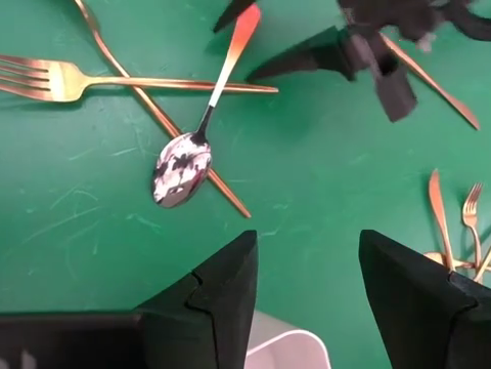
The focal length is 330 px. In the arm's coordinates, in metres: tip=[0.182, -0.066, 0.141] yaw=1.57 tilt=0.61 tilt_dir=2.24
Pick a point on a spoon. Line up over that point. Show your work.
Spoon: at (186, 158)
Where the gripper would land: (195, 217)
Offset right in the picture ≈ -0.008 m
Offset up in the picture ≈ 0.041 m
Picture right, in the arm's axes = (cos(yaw), sin(yaw)) = (cos(1.57), sin(1.57)) = (0.001, 1.000)
Picture up, in the arm's axes = (-sin(yaw), cos(yaw)) = (-1.000, 0.001)
Move = offset right * picture right + offset up * picture up = -0.008 * (0.001, 1.000) + 0.041 * (-1.000, 0.001) = (-0.041, -0.008) m
Target = tip + move = (0.182, -0.066) + (-0.041, -0.008) = (0.141, -0.074) m
Distance to move = sqrt((-0.041)^2 + (-0.008)^2) = 0.042 m
Lined up before moving (within 0.02 m)? 0.042 >= 0.02, so no
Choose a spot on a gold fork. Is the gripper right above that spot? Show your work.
Gold fork: at (47, 80)
Where the gripper would land: (195, 217)
Offset right in the picture ≈ -0.090 m
Offset up in the picture ≈ 0.084 m
Picture right, in the arm's axes = (cos(yaw), sin(yaw)) = (cos(1.57), sin(1.57)) = (0.001, 1.000)
Picture up, in the arm's axes = (-sin(yaw), cos(yaw)) = (-1.000, 0.001)
Move = offset right * picture right + offset up * picture up = -0.090 * (0.001, 1.000) + 0.084 * (-1.000, 0.001) = (-0.084, -0.090) m
Target = tip + move = (0.182, -0.066) + (-0.084, -0.090) = (0.098, -0.156) m
Distance to move = sqrt((-0.084)^2 + (-0.090)^2) = 0.123 m
Lined up (within 0.02 m)? 0.123 >= 0.02, so no
